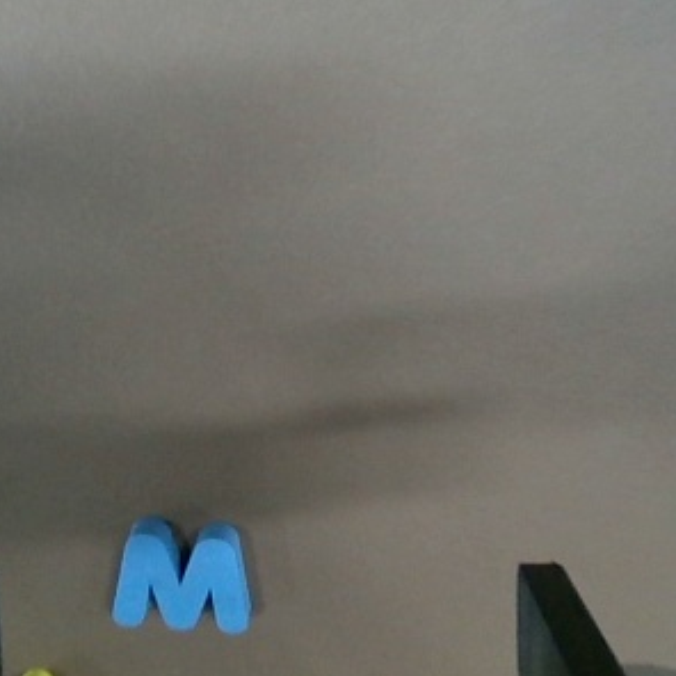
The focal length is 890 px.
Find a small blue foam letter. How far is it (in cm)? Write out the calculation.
Location: (213, 574)
Edges: (122, 571), (247, 580)
Size in the image = √((247 − 122)² + (580 − 571)²) = 125 px
True size ≈ 3.6 cm
Distance = focal length × true size ÷ size in the image = 890 × 3.6 ÷ 125 = 25.6 cm
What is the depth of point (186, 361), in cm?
23.8
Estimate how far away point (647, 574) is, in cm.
25.2
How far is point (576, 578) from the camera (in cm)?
25.3
